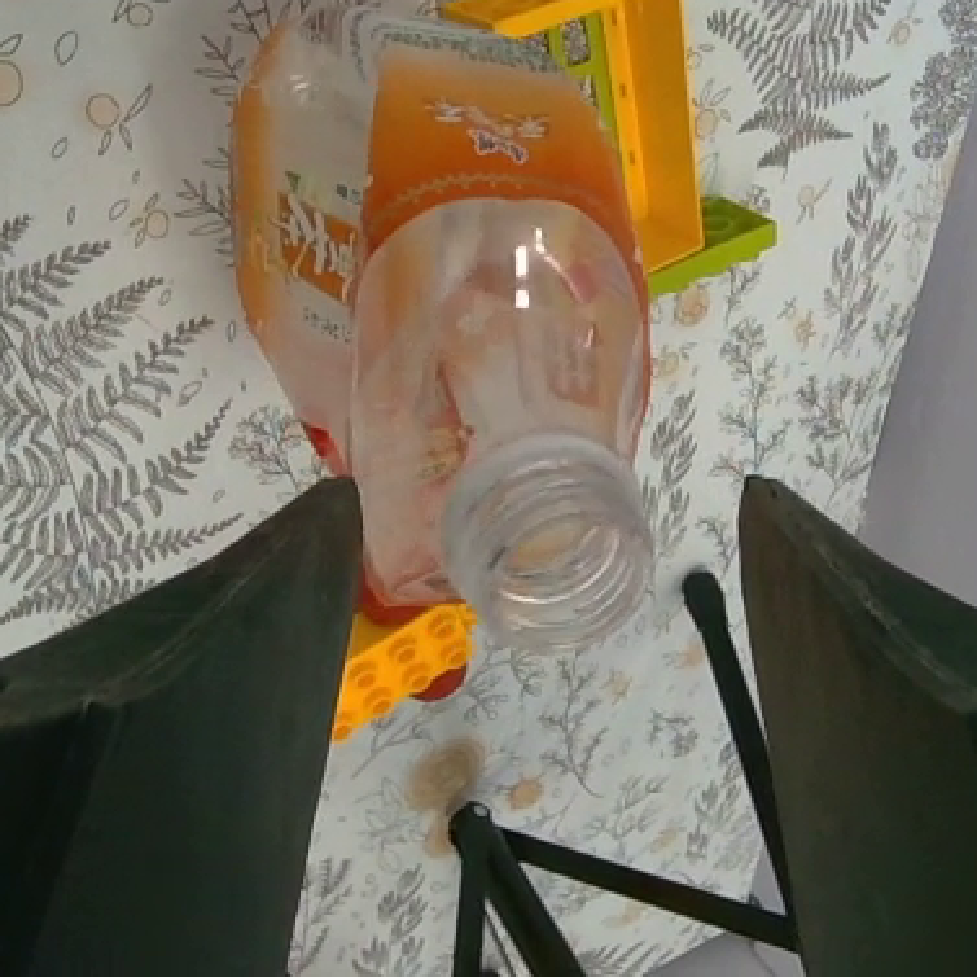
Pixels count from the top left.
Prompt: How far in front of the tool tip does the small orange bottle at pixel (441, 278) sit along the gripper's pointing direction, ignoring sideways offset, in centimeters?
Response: ~3.3 cm

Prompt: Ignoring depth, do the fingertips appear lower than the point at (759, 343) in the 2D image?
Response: yes

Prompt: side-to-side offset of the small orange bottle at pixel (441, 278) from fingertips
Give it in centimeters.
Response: left 1.8 cm

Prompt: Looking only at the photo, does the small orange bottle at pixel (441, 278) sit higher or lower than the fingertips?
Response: higher

